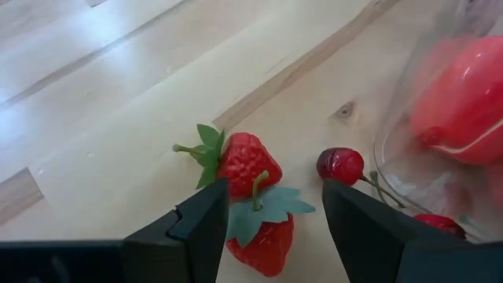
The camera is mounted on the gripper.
> To start with the leftmost of the two items in the image, which should the arm pick up, the red strawberry @ x=247, y=160 or the small red fruit @ x=339, y=164?
the red strawberry
> Suppose the small red fruit @ x=339, y=164 leans over sideways onto the red strawberry @ x=247, y=160. Which side of the small red fruit @ x=339, y=164 should be propped, left or right, camera's view?
left
